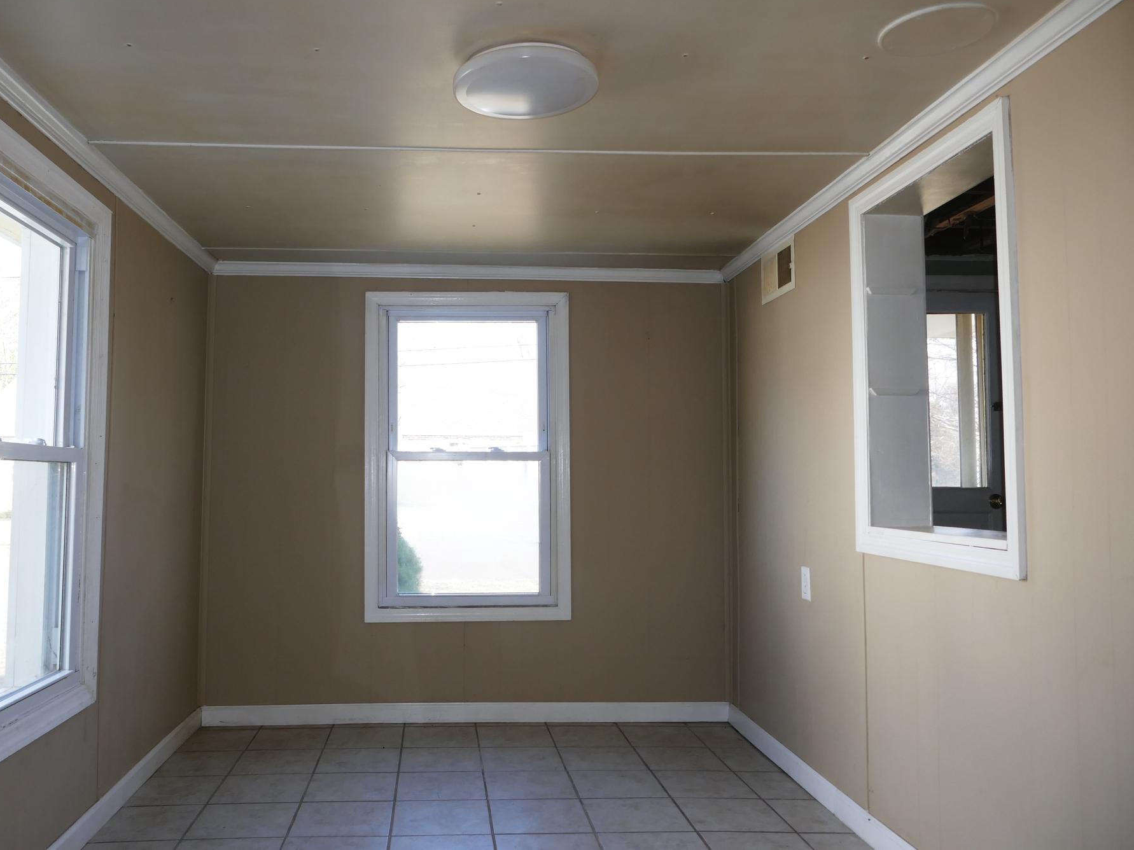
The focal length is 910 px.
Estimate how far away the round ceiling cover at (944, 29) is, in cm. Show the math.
Edges: (876, 43), (998, 16)
Real span ≈ 27.5 cm
Apparent span = sqrt((998 - 876)^2 + (43 - 16)^2) = 125 px
Distance from the camera = focal length * real span / apparent span = 910 * 27.5 / 125 = 200.2 cm
